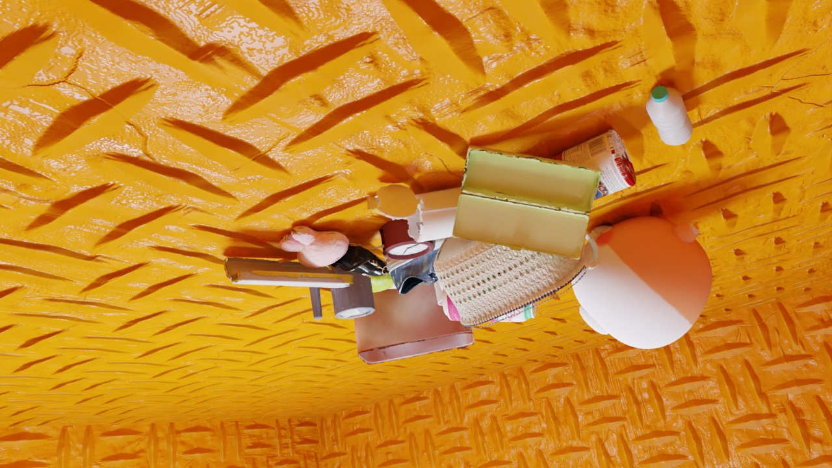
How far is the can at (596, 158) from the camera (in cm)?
87.4
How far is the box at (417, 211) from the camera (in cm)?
91.6
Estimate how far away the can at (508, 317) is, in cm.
111.8
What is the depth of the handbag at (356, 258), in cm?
105.8
